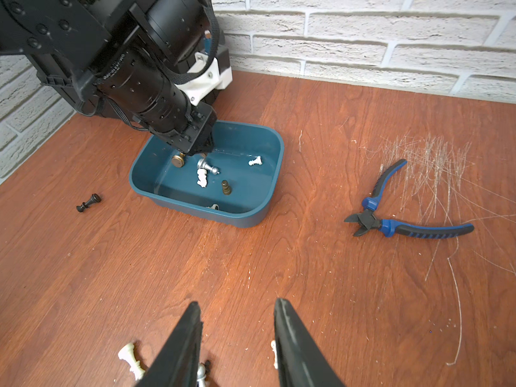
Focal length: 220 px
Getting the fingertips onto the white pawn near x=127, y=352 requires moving 146 mm to the left, 207 mm down and 97 mm forward.
